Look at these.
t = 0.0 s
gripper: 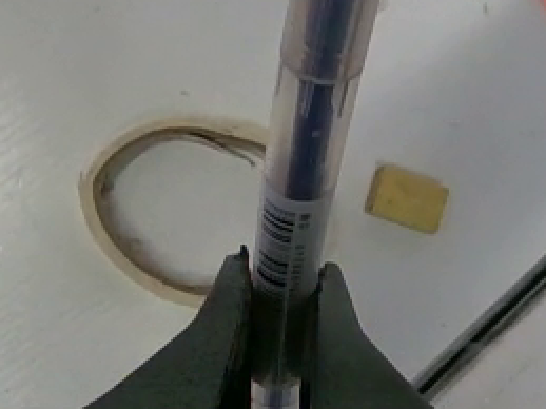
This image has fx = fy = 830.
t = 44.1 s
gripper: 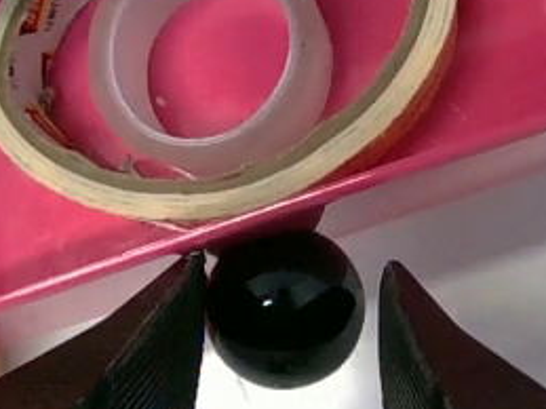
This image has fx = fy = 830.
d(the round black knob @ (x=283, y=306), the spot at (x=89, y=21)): 8.5 cm
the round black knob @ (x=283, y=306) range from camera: 14.1 cm
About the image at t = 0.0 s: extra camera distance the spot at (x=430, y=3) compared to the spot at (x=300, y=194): 26.9 cm
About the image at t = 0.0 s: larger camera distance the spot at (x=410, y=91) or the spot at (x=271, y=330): the spot at (x=410, y=91)
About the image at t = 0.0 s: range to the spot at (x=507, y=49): 38.9 cm
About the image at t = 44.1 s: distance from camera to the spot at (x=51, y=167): 16.6 cm
